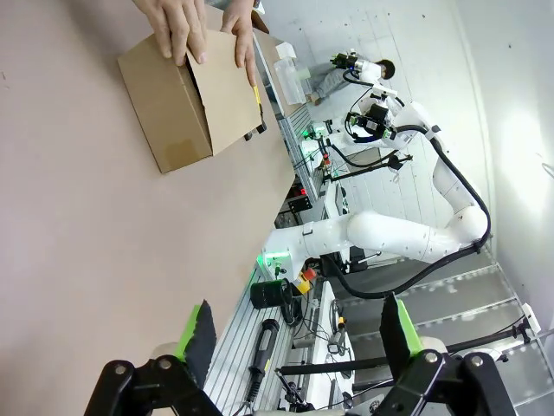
Give an estimate of the distance between the box at (187,96) and the surface at (421,348).
A) 2.5 ft
B) 0.6 ft
C) 1.2 ft
=> C)
Give the depth of the box at (187,96) relative to the camera.
A) 2.3 ft
B) 1.2 ft
=> B)
How far is the surface at (347,89) to the surface at (390,183)?
A) 8.0 ft
B) 2.7 ft
C) 3.9 ft
D) 5.6 ft
=> C)
Report the depth value at the surface at (421,348).
A) 0.3 ft
B) 0.5 ft
=> A)
Estimate how far from the lens the surface at (520,351) is.
A) 3.6 ft
B) 6.9 ft
=> B)
Please tell me the depth of the surface at (390,183) as seen from the camera.
A) 42.1 ft
B) 11.6 ft
C) 22.1 ft
=> B)
Compared with the surface at (238,361), is the surface at (52,172) closer to the camera?
A) Yes
B) No
=> A)
